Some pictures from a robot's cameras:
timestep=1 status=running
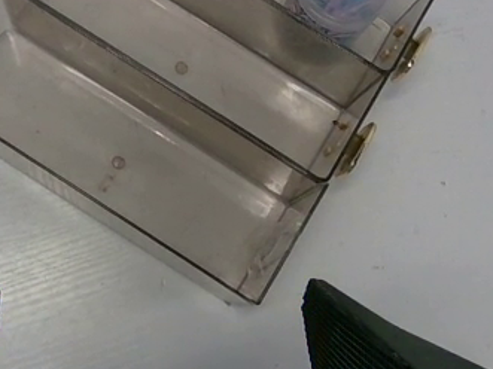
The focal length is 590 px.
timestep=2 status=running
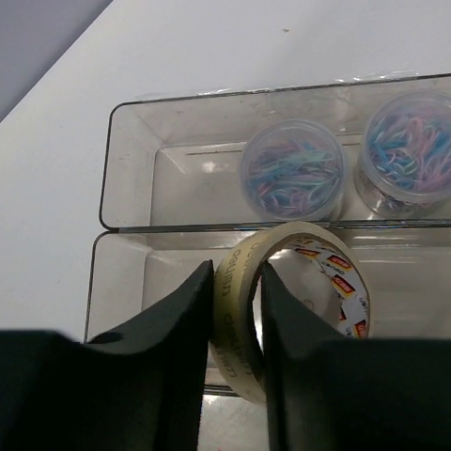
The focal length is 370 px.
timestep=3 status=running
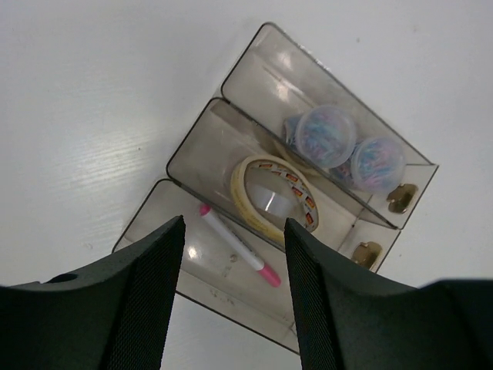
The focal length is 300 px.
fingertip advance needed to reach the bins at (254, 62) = 0.215 m.
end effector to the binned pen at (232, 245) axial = 0.075 m.
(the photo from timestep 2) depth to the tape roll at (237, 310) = 0.121 m.
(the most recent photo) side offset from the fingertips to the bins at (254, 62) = Right by 0.012 m.
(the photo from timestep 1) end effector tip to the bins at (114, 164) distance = 0.234 m.
